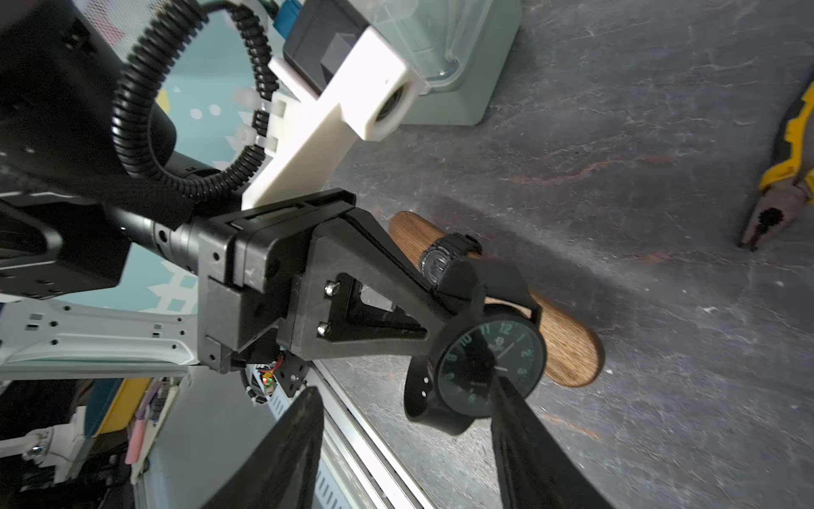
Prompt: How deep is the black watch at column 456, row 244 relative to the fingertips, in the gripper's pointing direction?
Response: Roughly 20.4 centimeters.

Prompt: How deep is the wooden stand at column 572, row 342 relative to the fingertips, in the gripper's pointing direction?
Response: Roughly 10.9 centimeters.

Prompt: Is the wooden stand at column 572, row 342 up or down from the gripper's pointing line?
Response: The gripper should go down.

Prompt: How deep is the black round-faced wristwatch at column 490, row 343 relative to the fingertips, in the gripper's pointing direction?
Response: Roughly 1.4 centimeters.

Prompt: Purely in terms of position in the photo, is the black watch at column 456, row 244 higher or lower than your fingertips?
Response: The black watch at column 456, row 244 is higher in the photo.

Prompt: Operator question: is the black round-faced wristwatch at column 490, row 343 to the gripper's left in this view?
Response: no

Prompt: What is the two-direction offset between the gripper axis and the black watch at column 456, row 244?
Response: Move 5.6 centimeters to the right and 4.3 centimeters down.

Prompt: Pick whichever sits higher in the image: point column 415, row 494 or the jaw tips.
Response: The jaw tips are higher in the image.

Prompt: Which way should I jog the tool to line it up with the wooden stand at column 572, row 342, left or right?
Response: I'd say right.

